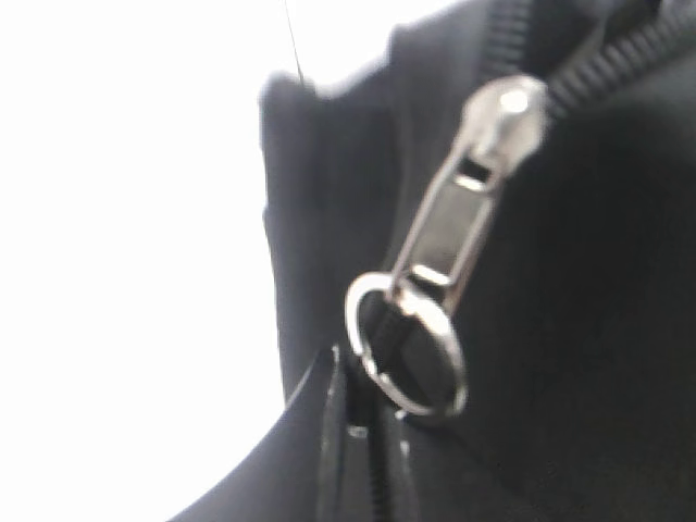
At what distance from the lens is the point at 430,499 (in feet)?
0.217

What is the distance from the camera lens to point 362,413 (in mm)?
97

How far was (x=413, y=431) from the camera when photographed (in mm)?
84

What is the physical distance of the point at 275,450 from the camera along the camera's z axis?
78mm

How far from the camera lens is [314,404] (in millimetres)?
91

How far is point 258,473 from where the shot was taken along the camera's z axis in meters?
0.072

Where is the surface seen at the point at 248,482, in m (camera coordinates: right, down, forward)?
(-0.013, 0.030, 0.069)

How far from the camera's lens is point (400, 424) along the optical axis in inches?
3.37

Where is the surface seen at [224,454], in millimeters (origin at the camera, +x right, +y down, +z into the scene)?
(-63, 103, 265)

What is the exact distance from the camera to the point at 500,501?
2.62 inches

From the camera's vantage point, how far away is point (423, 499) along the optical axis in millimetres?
66
